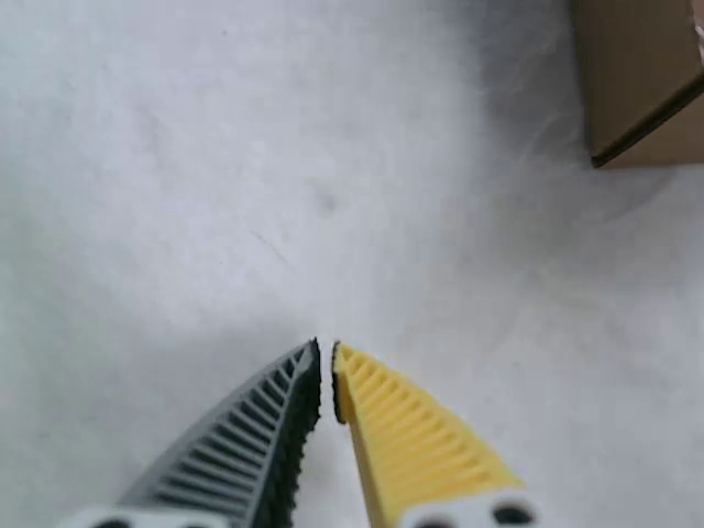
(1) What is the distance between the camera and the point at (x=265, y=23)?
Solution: 0.167 m, roughly.
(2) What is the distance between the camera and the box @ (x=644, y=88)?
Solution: 0.125 m, roughly.
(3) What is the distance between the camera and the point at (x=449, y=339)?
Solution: 0.149 m, roughly.
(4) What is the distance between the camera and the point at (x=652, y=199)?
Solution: 0.154 m, roughly.
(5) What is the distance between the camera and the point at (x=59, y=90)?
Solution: 0.167 m, roughly.
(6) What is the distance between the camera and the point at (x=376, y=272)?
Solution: 0.153 m, roughly.
